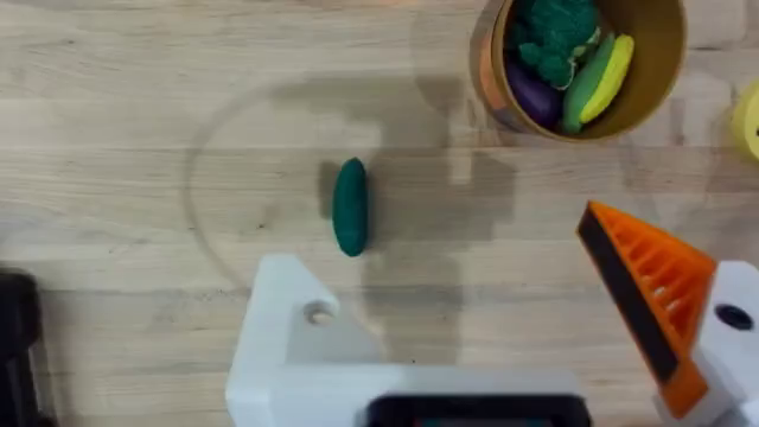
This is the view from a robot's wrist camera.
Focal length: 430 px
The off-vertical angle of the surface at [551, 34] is 81°.
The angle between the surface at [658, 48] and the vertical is 10°.
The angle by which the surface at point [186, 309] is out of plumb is 90°.
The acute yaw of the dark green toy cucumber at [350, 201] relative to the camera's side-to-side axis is 90°.
